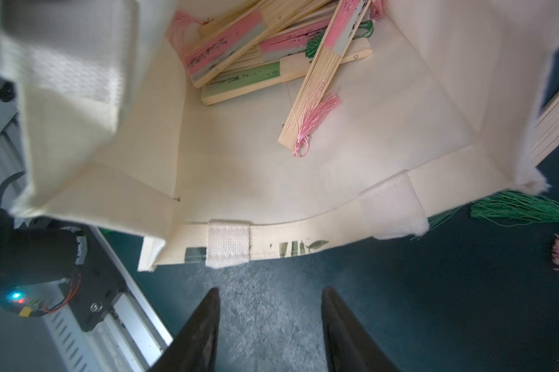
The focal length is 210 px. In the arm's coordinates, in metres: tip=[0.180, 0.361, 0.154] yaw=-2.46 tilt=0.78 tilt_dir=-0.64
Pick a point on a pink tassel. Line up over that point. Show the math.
Pink tassel: pixel (375, 14)
Going straight down, the gripper lands at: (295, 272)
Gap right in the image: about 0.104 m
Gap up in the image: about 0.257 m
Image right, in the arm's axes = (cos(yaw), sin(yaw)) = (cos(-2.46), sin(-2.46)) = (-0.777, -0.630)
Image up, in the arm's axes = (-sin(yaw), cos(yaw)) = (0.630, -0.777)
Move = gap right * image right + gap up * image up = 0.104 * (-0.777, -0.630) + 0.257 * (0.630, -0.777) = (0.081, -0.265) m
New position = tip + move = (0.180, 0.361) + (0.081, -0.265) = (0.261, 0.096) m
Distance to move = sqrt(0.081^2 + (-0.265)^2) = 0.277 m
Lined up already (within 0.02 m)? 0.277 >= 0.02, so no
